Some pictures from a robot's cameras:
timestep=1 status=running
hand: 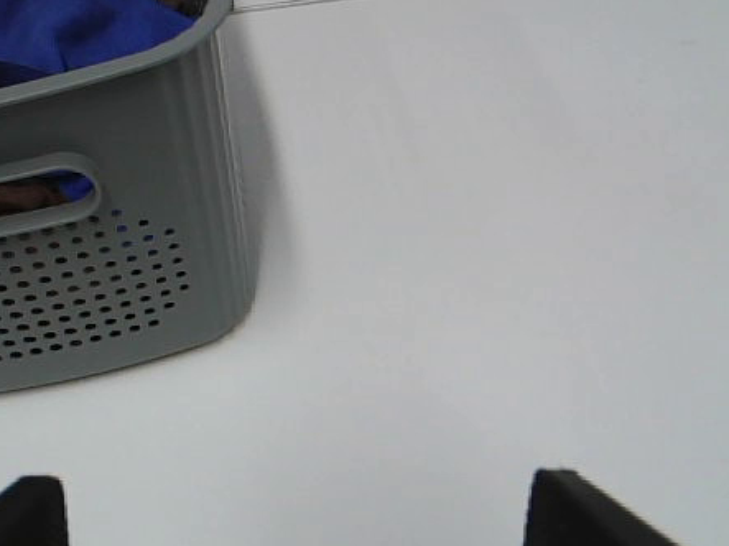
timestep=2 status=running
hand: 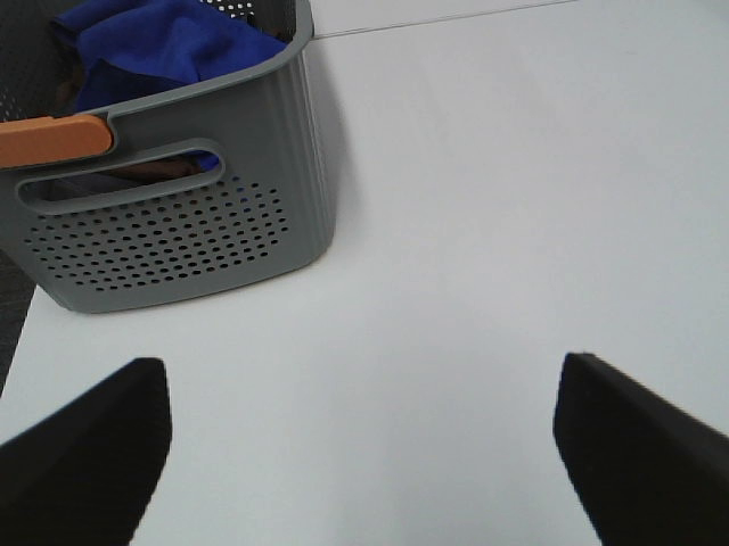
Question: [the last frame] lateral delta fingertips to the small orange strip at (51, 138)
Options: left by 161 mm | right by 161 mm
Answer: left by 161 mm

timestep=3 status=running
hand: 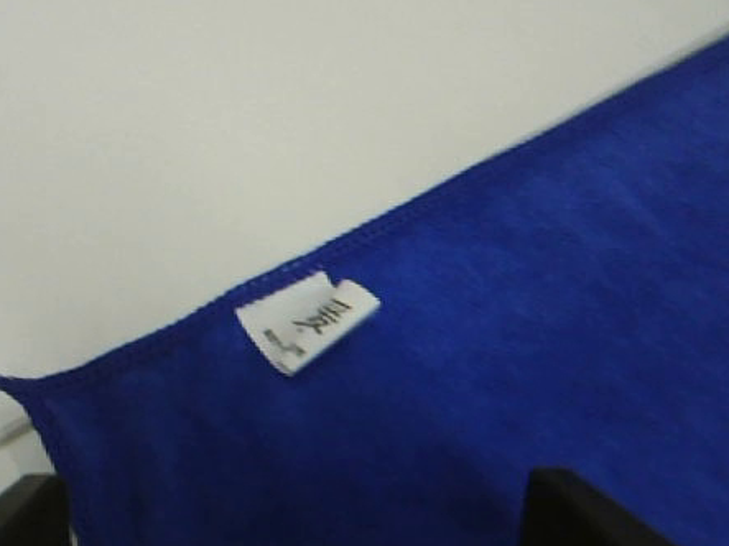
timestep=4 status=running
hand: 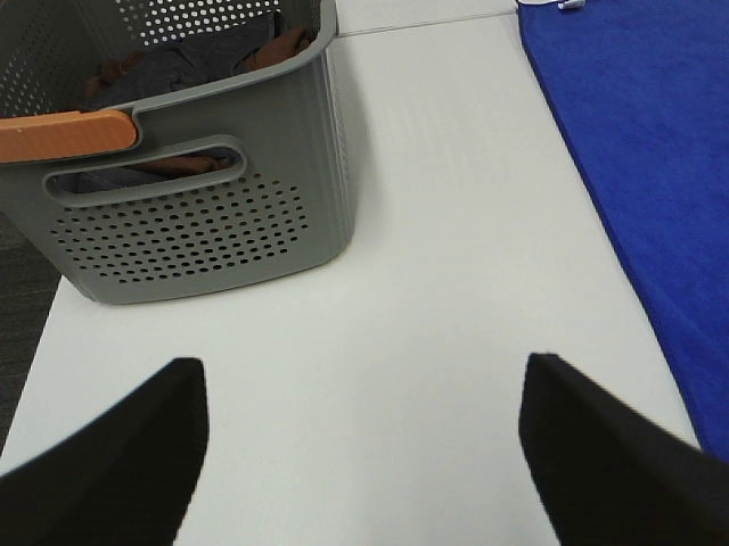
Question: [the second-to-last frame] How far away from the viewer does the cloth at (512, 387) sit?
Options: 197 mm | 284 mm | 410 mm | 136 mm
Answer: 197 mm

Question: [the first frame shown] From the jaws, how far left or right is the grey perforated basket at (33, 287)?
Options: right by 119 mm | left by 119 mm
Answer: left by 119 mm

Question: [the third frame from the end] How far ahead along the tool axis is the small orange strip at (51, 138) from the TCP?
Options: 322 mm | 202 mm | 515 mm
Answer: 202 mm

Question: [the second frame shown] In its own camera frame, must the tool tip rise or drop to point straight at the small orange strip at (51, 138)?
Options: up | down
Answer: up

